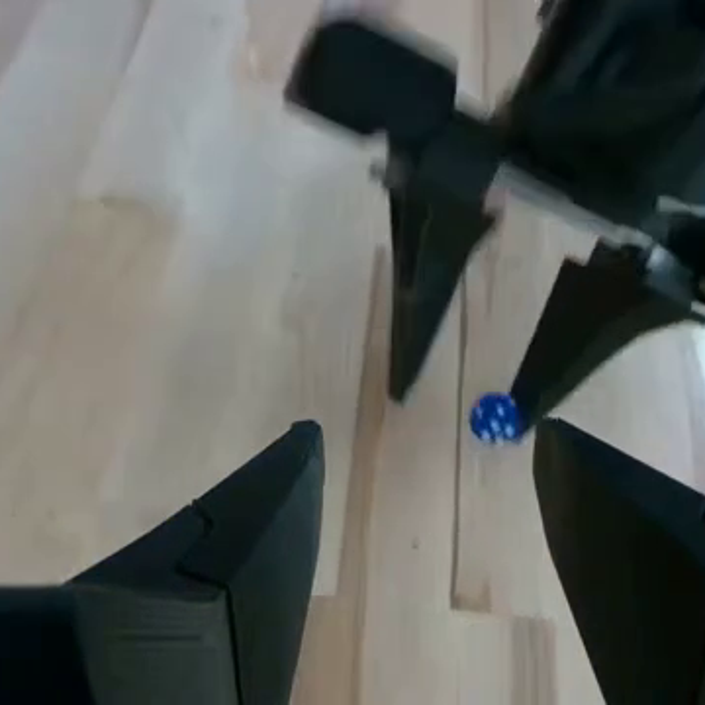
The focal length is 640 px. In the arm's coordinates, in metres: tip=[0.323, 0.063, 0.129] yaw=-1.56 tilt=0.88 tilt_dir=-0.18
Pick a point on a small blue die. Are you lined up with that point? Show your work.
Small blue die: pixel (496, 423)
Where the gripper would land if lowered vertically: (324, 582)
Error right in the image ≈ 0.055 m
Error up in the image ≈ 0.051 m
Image right, in the arm's axes = (cos(yaw), sin(yaw)) = (cos(-1.56), sin(-1.56)) = (0.011, -1.000)
Image up, in the arm's axes = (-sin(yaw), cos(yaw)) = (1.000, 0.011)
Move = error right × image right + error up × image up = 0.055 × (0.011, -1.000) + 0.051 × (1.000, 0.011) = (0.052, -0.054) m
Target = tip + move = (0.323, 0.063) + (0.052, -0.054) = (0.375, 0.009) m
Length of the move = √(0.052² + (-0.054)²) = 0.075 m
Lined up (within 0.02 m)? 0.075 ≥ 0.02, so no
